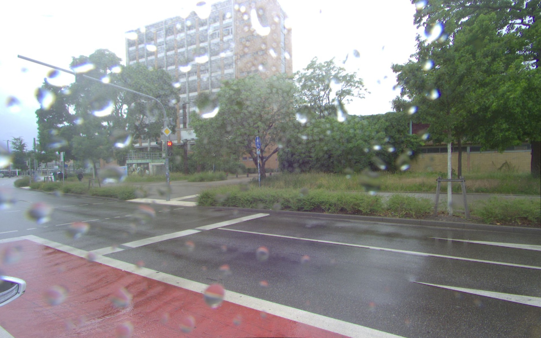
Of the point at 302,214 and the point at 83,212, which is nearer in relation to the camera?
the point at 302,214

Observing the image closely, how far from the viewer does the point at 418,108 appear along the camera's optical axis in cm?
808

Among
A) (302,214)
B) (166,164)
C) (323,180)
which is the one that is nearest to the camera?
(302,214)

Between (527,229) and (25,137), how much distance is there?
5436 centimetres

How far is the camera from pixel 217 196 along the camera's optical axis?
1211 centimetres

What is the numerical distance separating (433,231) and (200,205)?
9.24 m

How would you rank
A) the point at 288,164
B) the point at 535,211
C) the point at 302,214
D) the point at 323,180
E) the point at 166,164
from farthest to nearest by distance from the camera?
the point at 166,164 > the point at 288,164 > the point at 323,180 > the point at 302,214 > the point at 535,211

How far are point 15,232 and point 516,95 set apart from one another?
16343 mm

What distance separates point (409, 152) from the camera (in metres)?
25.1

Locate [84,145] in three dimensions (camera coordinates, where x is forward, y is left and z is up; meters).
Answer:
(19.43, 13.05, 1.93)

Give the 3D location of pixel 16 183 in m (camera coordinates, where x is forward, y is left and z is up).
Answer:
(40.03, 36.78, -1.27)

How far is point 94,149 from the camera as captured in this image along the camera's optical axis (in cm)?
1967

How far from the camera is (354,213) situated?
30.2 feet

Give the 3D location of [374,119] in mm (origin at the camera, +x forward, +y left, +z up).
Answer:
(26307, -9905, 5051)

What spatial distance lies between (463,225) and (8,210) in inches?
678

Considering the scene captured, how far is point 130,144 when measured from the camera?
42372mm

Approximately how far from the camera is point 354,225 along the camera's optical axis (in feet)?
25.8

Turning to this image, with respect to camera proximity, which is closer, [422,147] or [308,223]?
[308,223]

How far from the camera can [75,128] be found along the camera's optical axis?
137 ft

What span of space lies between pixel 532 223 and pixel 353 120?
17441mm

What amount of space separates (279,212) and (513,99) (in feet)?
30.4

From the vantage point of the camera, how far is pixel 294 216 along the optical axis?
9.70 m
